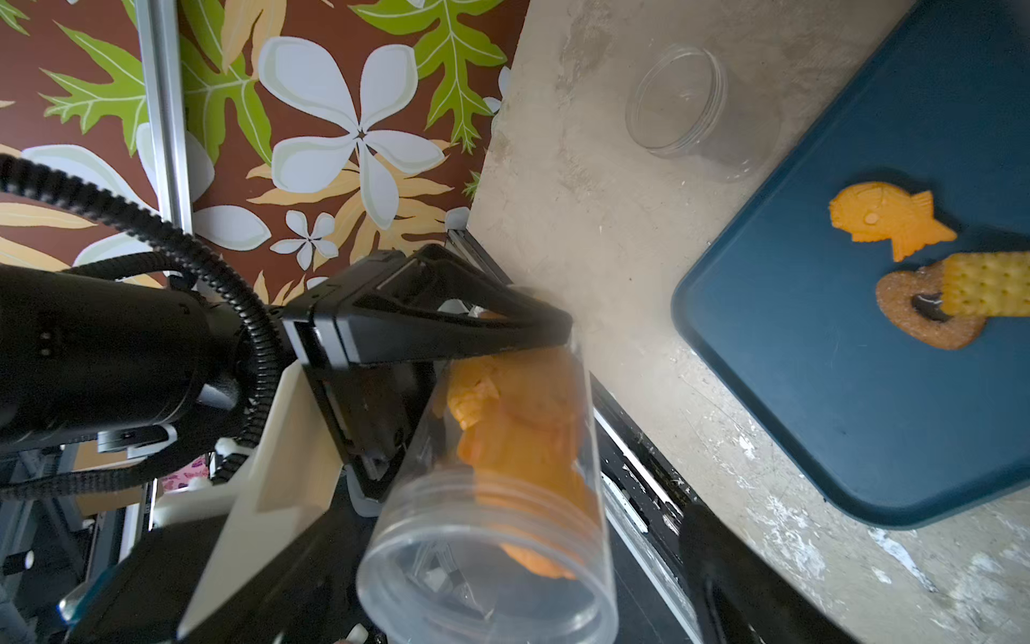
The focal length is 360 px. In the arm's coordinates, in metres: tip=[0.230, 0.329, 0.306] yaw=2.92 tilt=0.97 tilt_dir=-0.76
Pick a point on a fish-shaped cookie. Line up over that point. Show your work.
Fish-shaped cookie: at (885, 220)
Spot straight below the gripper: (815, 388)
Error right in the picture ≈ 0.038 m
Error up in the picture ≈ 0.110 m
Picture right, in the arm's axes = (cos(yaw), sin(yaw)) = (cos(2.92), sin(2.92)) = (-0.976, 0.220)
Picture up, in the arm's axes = (-sin(yaw), cos(yaw)) = (-0.220, -0.976)
Move = error right × picture right + error up × picture up = 0.038 × (-0.976, 0.220) + 0.110 × (-0.220, -0.976) = (-0.061, -0.099) m
New position = tip + move = (0.230, 0.329) + (-0.061, -0.099) = (0.169, 0.230) m
Distance to move = √((-0.061)² + (-0.099)²) = 0.116 m
Lined up to begin with (within 0.02 m)? 0.116 ≥ 0.02, so no
